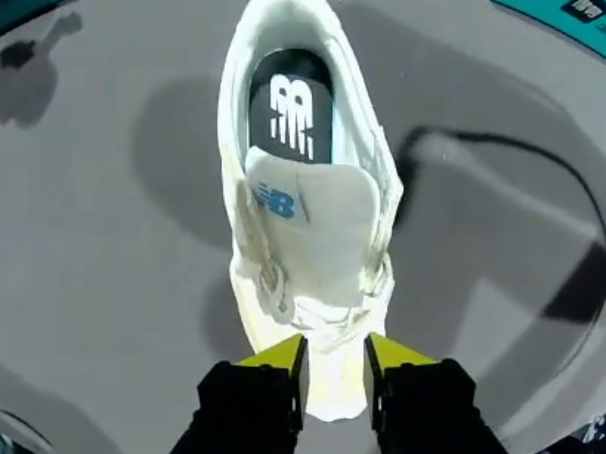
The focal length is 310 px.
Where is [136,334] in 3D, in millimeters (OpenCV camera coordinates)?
(-154, 98, 247)

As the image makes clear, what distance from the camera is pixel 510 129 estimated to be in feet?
0.812

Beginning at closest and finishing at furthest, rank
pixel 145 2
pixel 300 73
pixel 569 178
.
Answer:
pixel 300 73, pixel 145 2, pixel 569 178

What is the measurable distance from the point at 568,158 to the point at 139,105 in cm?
44.1

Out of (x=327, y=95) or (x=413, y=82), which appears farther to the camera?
(x=413, y=82)

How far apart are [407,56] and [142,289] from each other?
308mm

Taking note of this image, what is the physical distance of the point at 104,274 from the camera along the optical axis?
0.242 m

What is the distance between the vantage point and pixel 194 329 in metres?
0.248

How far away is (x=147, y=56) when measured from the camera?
0.753 ft

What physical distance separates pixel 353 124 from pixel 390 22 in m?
0.159

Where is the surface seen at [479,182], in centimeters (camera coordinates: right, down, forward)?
(15.9, -4.0, 25.0)

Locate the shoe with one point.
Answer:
(302, 178)

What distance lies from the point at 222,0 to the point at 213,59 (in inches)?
2.60

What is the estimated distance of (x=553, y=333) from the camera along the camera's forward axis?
26.7cm

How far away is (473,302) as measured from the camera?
0.258 m

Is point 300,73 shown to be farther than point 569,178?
No

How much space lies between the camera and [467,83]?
243 mm

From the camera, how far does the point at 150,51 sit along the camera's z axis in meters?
0.229
